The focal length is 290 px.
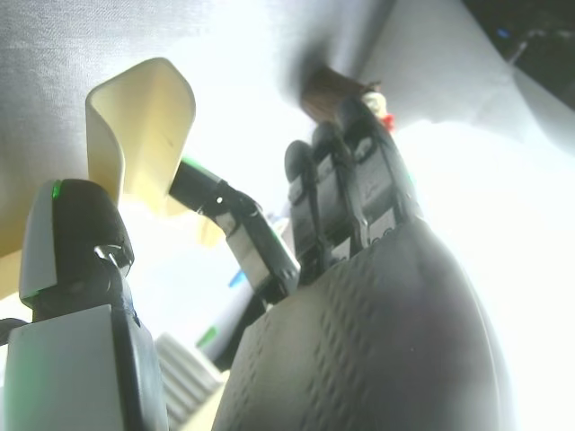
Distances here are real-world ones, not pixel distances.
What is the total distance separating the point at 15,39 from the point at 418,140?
0.314 metres

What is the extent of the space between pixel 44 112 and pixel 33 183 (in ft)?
0.106

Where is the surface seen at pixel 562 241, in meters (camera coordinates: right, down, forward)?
(0.270, 0.019, 0.300)

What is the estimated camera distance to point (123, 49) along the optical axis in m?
0.113

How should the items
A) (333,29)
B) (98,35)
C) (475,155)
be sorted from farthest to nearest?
(475,155)
(333,29)
(98,35)

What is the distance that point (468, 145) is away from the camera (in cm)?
28.8

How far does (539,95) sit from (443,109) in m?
0.079

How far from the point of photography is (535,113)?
247 mm

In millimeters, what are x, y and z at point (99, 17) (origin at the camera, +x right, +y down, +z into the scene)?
(-72, -72, 99)

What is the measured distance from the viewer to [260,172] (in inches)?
11.22

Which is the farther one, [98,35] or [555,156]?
[555,156]

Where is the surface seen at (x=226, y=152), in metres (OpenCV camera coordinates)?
(-0.058, -0.054, 0.218)

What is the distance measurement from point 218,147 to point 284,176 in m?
0.133

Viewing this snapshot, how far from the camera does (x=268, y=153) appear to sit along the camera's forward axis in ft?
0.887

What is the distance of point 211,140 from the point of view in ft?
0.640

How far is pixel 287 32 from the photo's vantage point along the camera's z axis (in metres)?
0.182

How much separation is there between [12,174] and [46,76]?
41 millimetres

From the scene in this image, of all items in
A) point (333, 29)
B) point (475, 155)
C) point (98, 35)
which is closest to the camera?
point (98, 35)

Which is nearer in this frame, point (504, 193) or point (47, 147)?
point (47, 147)

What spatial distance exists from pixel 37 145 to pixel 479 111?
0.310m

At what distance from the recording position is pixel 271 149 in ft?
0.885

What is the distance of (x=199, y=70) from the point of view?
0.150 metres

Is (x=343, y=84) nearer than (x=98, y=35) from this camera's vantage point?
No
